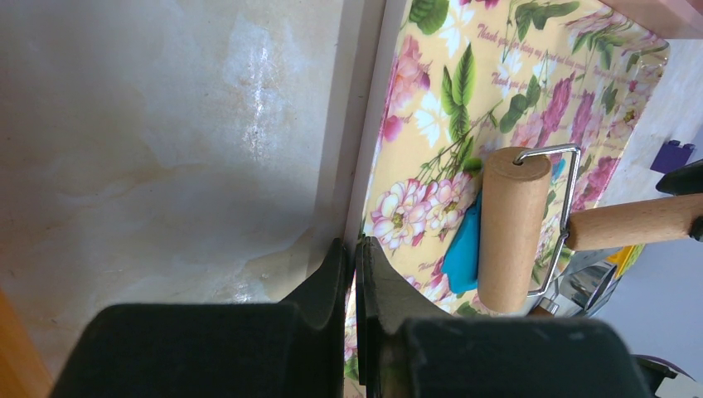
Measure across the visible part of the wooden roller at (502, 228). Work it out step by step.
Real size: about 3.0 cm
Opposite edges: (481, 226), (539, 232)
Apparent size = sqrt((539 - 481)^2 + (232 - 226)^2) = 58 px
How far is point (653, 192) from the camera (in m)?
0.59
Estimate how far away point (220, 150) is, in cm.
10.3
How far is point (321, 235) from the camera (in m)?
0.14
